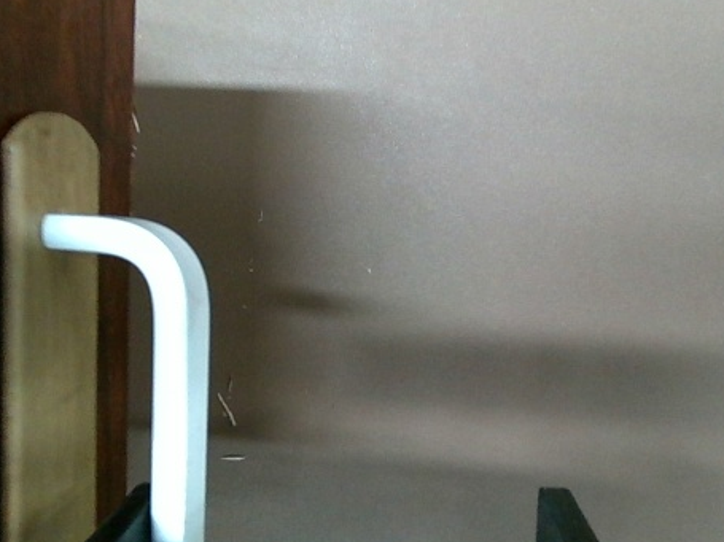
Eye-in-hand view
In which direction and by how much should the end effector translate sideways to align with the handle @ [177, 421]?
Left: 4 cm.
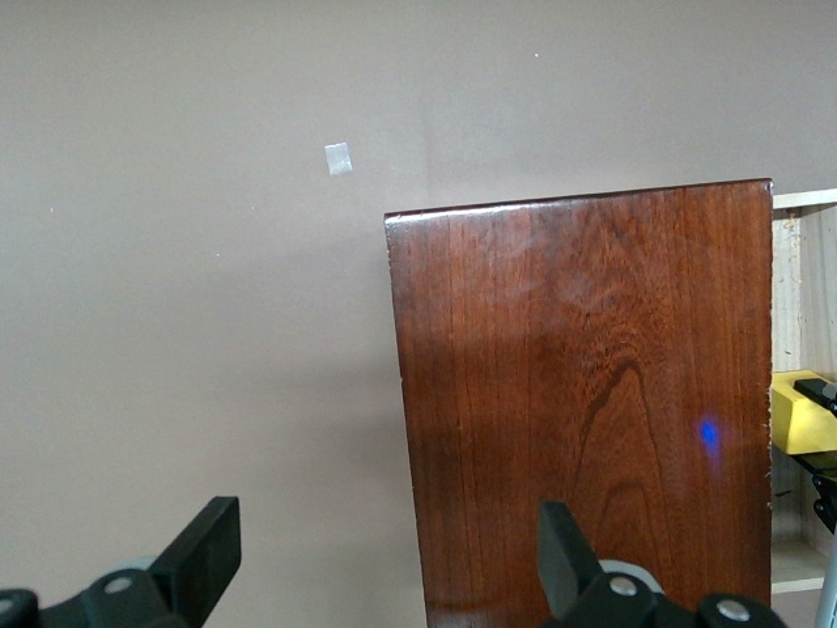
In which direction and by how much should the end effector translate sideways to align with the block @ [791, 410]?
Right: 29 cm.
